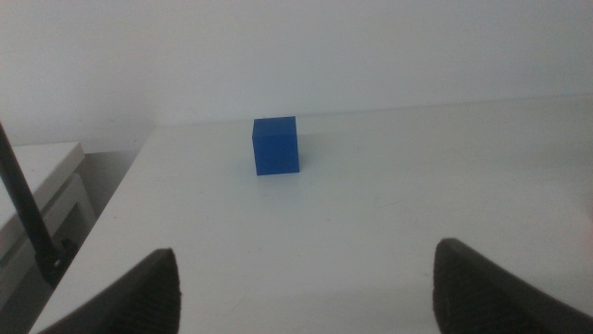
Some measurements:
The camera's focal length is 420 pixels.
(1) Distance of the blue cube at pixel (274, 130) from the lens?
Solution: About 18.8 inches
(2) Length of the blue cube at pixel (274, 130)?
Solution: About 2.8 inches
(3) I'm curious how wide the blue cube at pixel (274, 130) is.
Solution: About 1.9 inches
